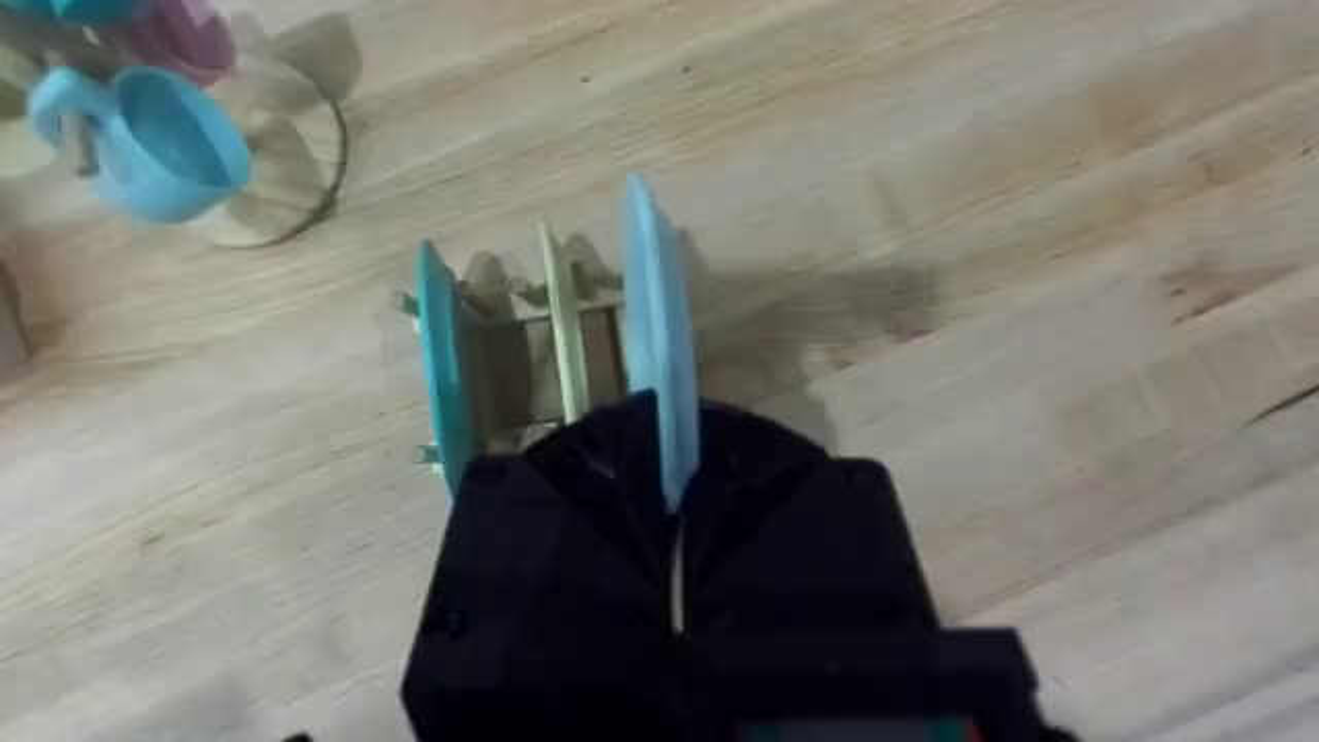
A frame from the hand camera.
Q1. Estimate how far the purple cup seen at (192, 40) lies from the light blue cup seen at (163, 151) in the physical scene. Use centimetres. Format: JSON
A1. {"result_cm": 8.4}

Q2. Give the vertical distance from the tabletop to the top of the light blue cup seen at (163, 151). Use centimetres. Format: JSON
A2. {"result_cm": 13.5}

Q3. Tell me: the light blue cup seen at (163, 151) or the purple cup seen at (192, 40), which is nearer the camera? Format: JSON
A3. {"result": "light blue cup"}

